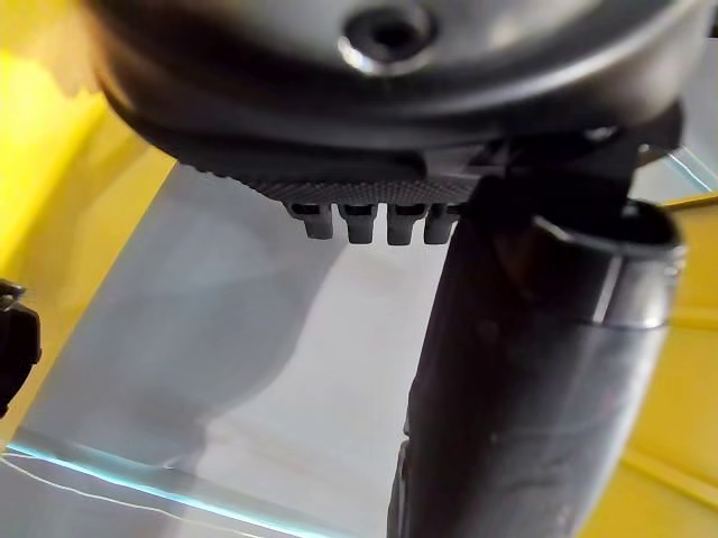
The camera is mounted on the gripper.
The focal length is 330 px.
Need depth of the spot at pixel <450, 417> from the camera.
Roughly 60mm.

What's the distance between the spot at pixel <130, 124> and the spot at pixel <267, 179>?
Roughly 22mm.

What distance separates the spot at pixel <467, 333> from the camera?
Roughly 56mm.

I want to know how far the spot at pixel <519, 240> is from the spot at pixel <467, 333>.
Roughly 18mm.

